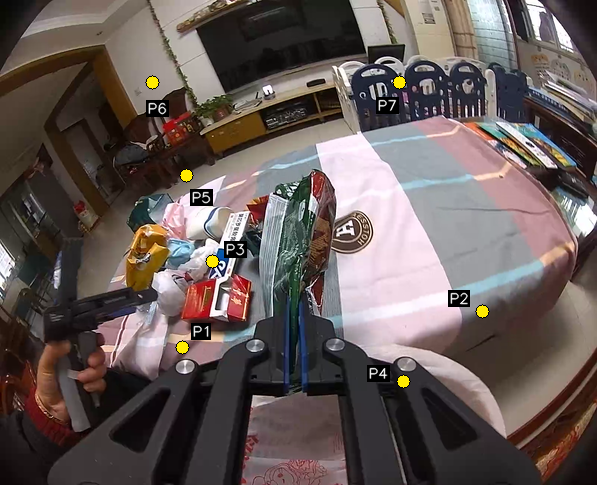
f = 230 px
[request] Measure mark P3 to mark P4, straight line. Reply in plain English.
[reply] From mark P3 to mark P4 it is 35.7cm.
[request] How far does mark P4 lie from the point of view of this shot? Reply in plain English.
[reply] The z-distance from the camera to mark P4 is 5.9cm.
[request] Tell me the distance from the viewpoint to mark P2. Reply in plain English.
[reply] Mark P2 appears at a camera distance of 18.2cm.
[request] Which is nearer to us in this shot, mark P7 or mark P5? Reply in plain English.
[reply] Mark P7 and mark P5 differ in depth, and the closer of them is mark P7.
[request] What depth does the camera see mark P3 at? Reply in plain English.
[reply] Looking through the camera, mark P3 is about 36.9cm away.
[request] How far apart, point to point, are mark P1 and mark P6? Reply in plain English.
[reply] The direct distance between mark P1 and mark P6 works out to 316.6cm.
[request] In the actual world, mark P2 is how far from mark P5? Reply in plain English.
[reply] The estimated distance from mark P5 to mark P2 is 285.1cm.
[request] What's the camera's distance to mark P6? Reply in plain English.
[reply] The distance between the lens and mark P6 is 192.6cm.
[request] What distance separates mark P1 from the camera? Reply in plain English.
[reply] In camera coordinates, mark P1 has a depth of 26.7cm.
